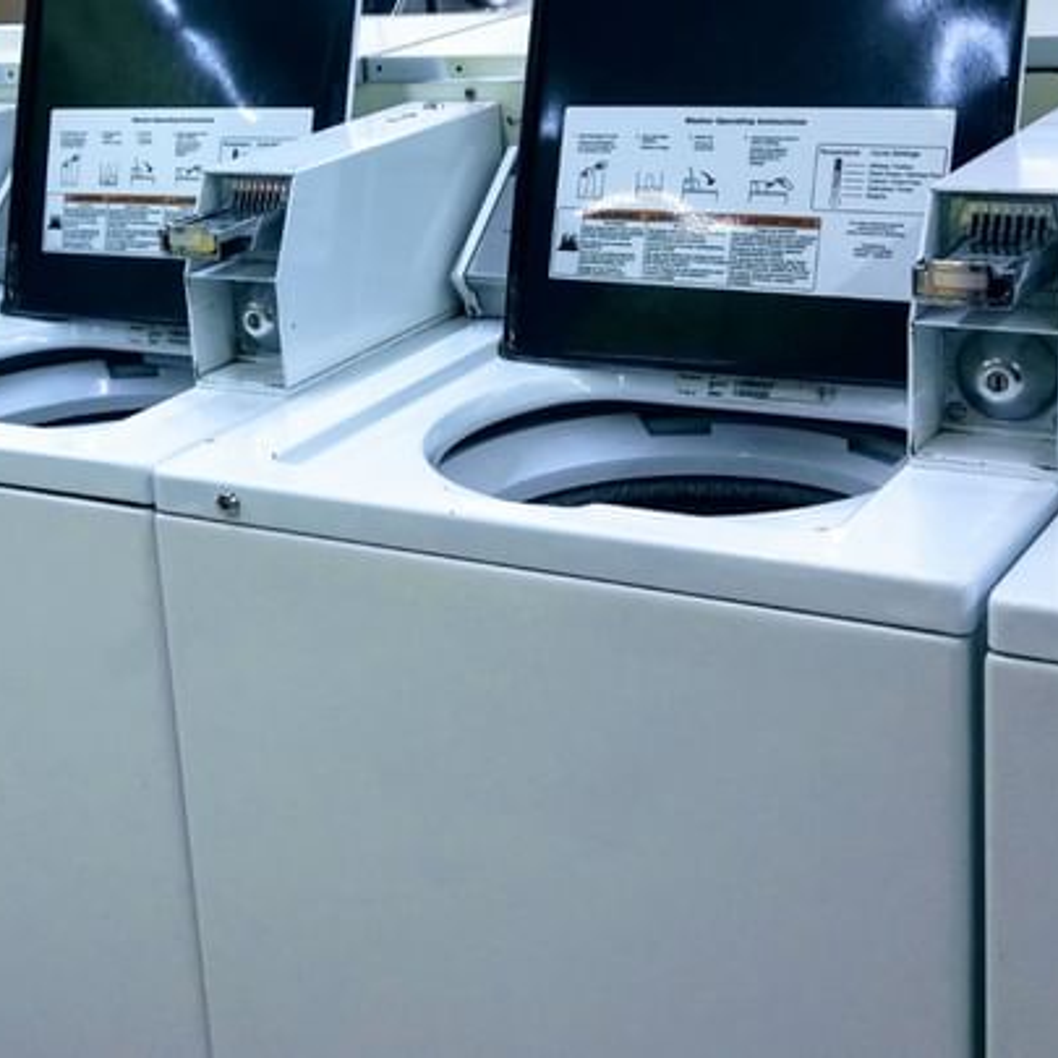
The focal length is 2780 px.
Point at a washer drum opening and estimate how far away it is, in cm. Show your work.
Pixel: (675, 461)
Edges: (434, 461), (899, 461)
Apparent span = 899 − 434 = 465 px
Physical span ≈ 36.0 cm
Distance from the camera = focal length × physical span ÷ apparent span = 2780 × 36.0 ÷ 465 = 215.2 cm
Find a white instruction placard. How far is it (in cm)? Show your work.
Pixel: (748, 197)
Edges: (560, 202), (926, 197)
Apparent span = √((926 − 560)² + (202 − 197)²) = 366 px
Physical span ≈ 27.4 cm
Distance from the camera = focal length × physical span ÷ apparent span = 2780 × 27.4 ÷ 366 = 208.1 cm
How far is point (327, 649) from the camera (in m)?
1.89
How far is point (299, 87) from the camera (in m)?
2.33
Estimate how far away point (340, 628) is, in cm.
187.7
